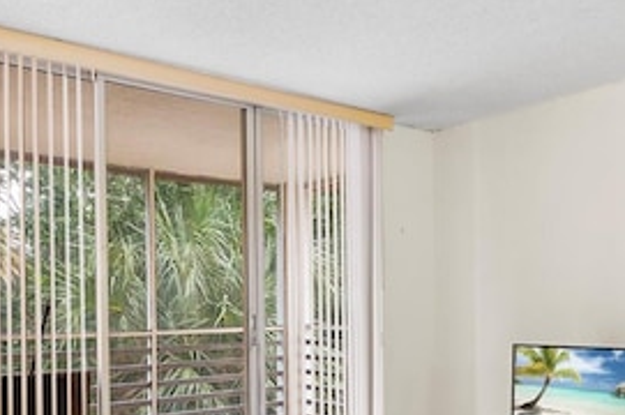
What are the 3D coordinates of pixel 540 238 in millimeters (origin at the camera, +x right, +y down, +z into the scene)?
(1440, 211, 4313)

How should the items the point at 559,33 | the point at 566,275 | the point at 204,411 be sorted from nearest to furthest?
1. the point at 559,33
2. the point at 566,275
3. the point at 204,411

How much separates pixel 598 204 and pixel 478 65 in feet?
3.66

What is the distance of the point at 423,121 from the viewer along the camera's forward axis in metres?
4.87

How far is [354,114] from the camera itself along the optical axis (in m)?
4.59

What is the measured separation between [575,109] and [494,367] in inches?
67.7

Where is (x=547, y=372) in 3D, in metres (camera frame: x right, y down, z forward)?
(1.29, 0.91, 3.66)

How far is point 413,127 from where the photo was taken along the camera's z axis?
507 cm

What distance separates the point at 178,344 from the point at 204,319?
0.31 m

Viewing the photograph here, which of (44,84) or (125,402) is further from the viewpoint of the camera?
(125,402)

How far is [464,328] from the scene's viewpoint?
15.5 ft

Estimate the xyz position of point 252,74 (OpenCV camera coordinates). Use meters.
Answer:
(-0.33, -0.71, 3.91)

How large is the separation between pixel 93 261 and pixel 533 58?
247cm

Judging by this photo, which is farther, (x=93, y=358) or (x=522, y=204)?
(x=522, y=204)

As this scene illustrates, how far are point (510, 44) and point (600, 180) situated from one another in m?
1.12

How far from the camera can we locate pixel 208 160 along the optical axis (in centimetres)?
524

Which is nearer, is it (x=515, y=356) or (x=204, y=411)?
(x=515, y=356)

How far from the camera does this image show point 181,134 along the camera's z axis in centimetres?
480

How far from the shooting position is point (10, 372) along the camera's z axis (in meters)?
3.05

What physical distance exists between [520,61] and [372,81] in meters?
0.82

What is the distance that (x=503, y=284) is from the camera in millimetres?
4493

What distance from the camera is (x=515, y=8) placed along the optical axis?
3.05 metres

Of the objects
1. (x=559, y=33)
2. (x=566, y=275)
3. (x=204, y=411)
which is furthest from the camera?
(x=204, y=411)
